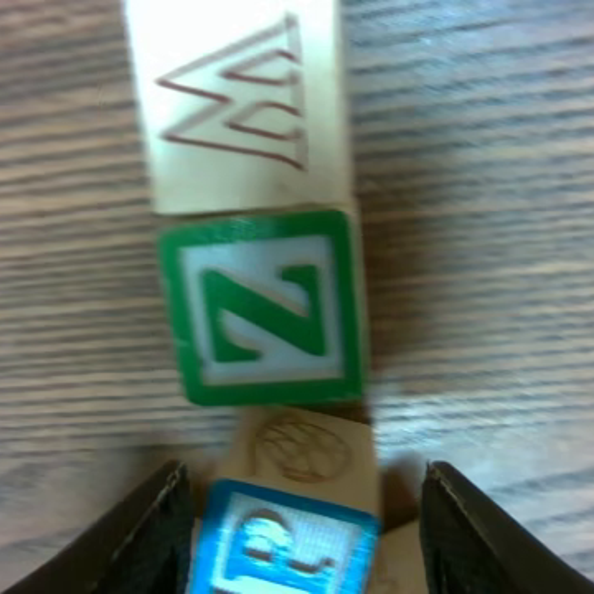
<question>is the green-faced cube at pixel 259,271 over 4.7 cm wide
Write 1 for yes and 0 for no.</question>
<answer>0</answer>
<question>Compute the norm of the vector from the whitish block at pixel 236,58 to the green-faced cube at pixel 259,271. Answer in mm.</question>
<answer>30 mm</answer>
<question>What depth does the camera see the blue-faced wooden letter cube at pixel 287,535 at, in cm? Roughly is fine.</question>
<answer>9 cm</answer>
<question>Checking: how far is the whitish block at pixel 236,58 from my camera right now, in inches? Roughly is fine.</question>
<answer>3 in</answer>
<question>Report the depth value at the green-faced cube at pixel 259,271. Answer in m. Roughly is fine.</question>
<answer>0.08 m</answer>
